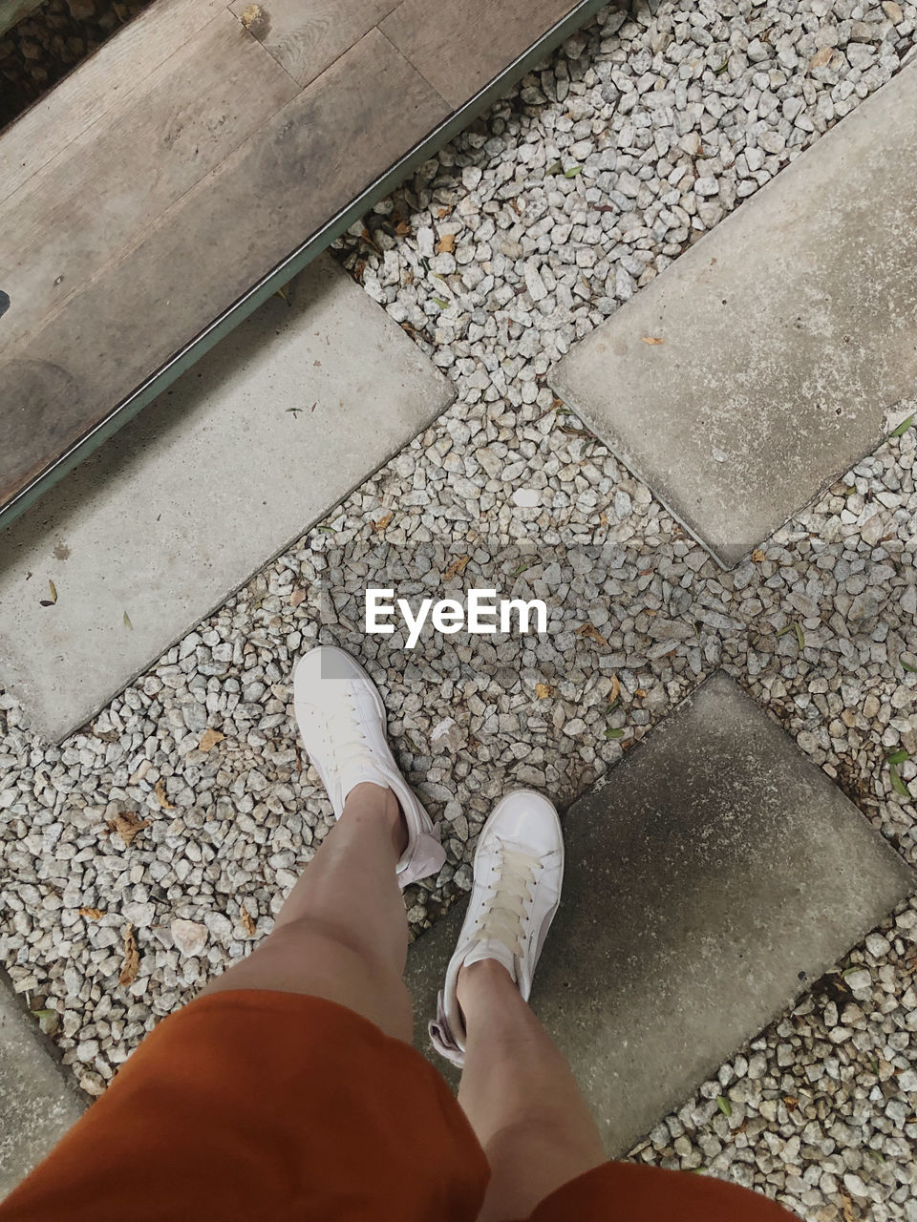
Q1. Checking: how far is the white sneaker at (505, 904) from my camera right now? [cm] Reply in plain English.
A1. The camera sees the white sneaker at (505, 904) at a depth of 92.1 cm.

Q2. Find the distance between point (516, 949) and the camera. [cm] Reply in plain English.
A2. Seen from the camera, point (516, 949) lies at a depth of 90.3 cm.

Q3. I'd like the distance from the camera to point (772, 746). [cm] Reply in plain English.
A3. By my estimate, point (772, 746) is 96.0 cm from the camera.

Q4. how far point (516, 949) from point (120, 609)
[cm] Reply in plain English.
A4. The distance from point (516, 949) to point (120, 609) is 51.0 cm.

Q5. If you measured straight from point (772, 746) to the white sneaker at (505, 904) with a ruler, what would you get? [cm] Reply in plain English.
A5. The distance separating point (772, 746) and the white sneaker at (505, 904) is roughly 29.8 cm.

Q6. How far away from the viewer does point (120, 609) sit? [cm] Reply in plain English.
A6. Point (120, 609) appears at a camera distance of 100.5 cm.

